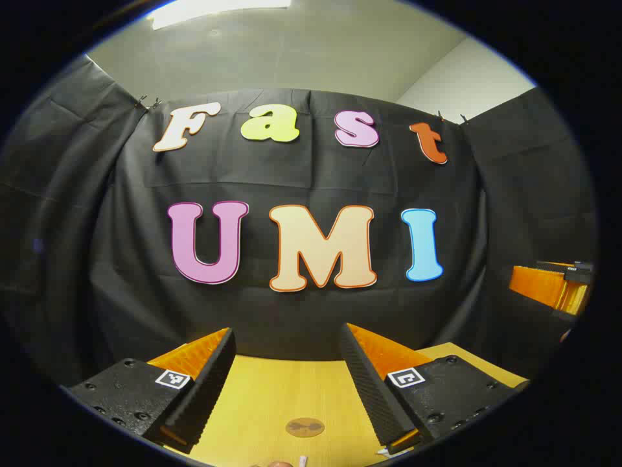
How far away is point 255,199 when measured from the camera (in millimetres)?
646

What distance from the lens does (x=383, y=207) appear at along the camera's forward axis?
68.3 centimetres

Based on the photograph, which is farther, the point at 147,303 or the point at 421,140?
the point at 421,140

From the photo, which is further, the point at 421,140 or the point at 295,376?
the point at 421,140

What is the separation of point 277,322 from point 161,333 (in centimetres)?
50.7

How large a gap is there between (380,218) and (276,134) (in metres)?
0.505

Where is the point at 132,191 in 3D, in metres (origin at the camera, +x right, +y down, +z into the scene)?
(-0.712, -0.202, 0.590)

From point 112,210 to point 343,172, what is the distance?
95.6cm

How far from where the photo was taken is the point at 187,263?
1.979 feet

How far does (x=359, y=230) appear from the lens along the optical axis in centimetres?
66.1

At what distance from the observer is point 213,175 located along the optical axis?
2.094ft

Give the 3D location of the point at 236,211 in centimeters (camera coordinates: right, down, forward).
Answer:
(-23.6, -8.3, 63.0)

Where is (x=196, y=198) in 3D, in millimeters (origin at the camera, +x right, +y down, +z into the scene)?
(-391, -142, 627)

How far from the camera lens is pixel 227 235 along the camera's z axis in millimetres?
622

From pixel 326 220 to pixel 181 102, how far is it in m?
0.931

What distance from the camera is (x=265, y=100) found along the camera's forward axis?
27.21 inches

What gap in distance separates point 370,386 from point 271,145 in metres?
0.762

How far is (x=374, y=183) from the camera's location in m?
0.700

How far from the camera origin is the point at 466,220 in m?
0.662

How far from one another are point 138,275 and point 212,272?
341mm
